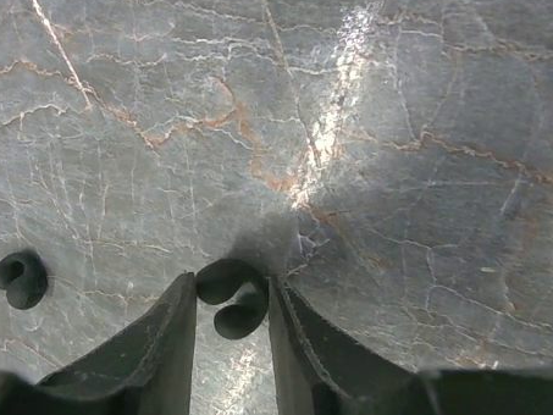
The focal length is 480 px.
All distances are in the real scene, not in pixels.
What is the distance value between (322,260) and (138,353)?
7.4 cm

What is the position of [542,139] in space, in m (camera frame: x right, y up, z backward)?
(0.061, 0.016, -0.115)

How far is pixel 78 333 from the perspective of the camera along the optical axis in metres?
0.21

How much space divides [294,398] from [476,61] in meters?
0.09

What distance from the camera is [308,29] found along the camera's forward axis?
0.13m

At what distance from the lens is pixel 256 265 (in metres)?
0.16

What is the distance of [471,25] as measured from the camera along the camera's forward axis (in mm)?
115

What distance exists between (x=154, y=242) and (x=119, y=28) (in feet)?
0.24

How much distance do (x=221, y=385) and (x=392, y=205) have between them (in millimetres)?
96

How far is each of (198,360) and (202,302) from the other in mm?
26

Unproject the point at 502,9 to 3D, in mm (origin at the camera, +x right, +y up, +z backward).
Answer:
(51, 45, -112)

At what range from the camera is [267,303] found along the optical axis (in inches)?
6.13

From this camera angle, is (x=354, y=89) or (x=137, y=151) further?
(x=137, y=151)

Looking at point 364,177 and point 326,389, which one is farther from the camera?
point 364,177

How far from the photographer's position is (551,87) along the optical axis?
0.11 meters

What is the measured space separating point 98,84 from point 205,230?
0.212 feet

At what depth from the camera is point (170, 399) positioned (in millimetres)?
82

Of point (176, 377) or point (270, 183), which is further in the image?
point (270, 183)

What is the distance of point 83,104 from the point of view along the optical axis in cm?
17.1

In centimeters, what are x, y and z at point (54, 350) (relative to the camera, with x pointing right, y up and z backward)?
(-10.6, -6.9, -21.8)

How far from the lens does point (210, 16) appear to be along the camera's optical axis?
0.14m

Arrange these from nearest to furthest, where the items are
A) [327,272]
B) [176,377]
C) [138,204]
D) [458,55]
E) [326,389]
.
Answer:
[326,389], [176,377], [458,55], [327,272], [138,204]

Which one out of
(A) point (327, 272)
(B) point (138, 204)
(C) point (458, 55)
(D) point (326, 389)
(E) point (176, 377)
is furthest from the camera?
(B) point (138, 204)
